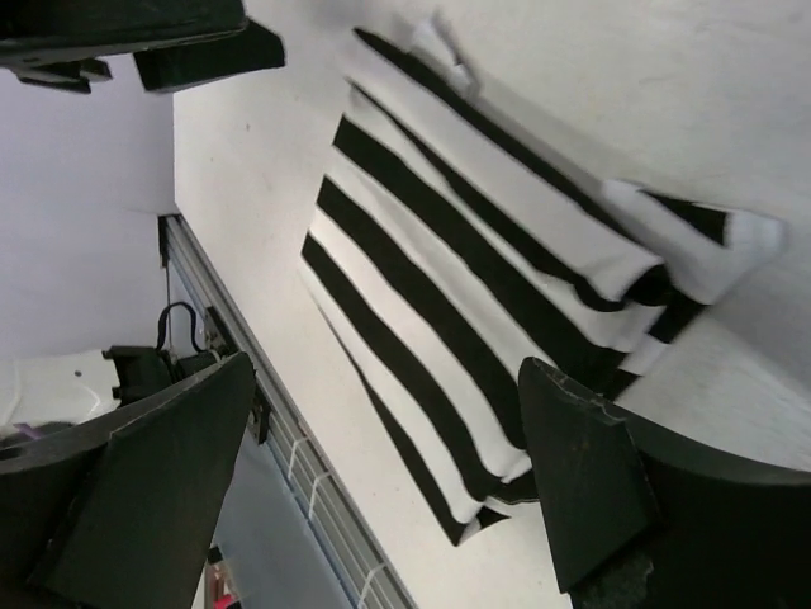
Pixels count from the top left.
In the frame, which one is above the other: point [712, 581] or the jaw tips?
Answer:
In the frame, the jaw tips are above point [712, 581].
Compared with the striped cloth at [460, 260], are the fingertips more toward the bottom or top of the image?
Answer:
The fingertips are closer to the bottom edge than the striped cloth at [460, 260].
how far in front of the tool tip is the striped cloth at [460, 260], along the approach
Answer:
Around 3.4 inches to go.
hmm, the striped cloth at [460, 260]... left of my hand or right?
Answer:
Right!
